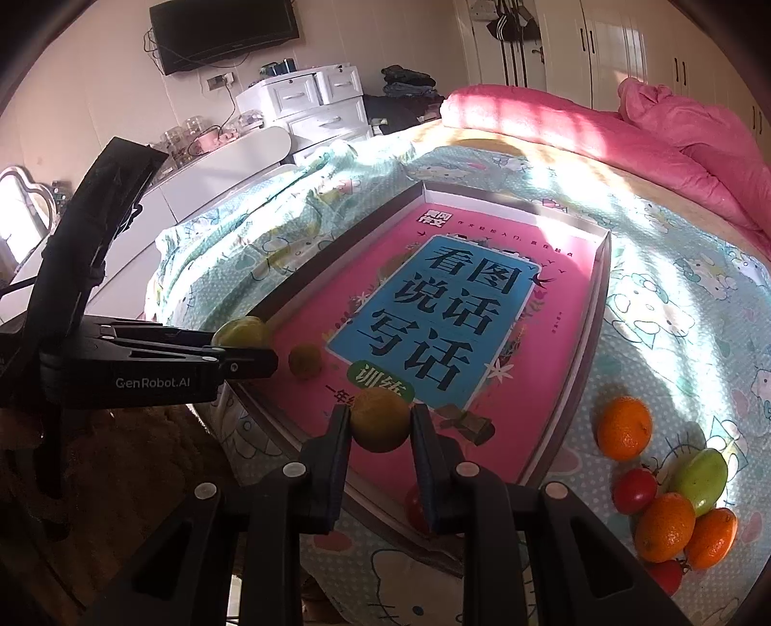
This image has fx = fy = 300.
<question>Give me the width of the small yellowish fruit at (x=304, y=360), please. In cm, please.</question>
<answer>2.4 centimeters</answer>
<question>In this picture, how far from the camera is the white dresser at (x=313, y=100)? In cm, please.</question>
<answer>105.2 centimeters</answer>
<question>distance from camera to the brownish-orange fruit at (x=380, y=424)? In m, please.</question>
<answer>0.107 meters</answer>
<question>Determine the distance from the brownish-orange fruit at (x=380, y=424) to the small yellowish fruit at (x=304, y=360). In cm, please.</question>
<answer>10.2 centimeters</answer>
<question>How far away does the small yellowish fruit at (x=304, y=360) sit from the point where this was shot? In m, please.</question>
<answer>0.194 meters</answer>
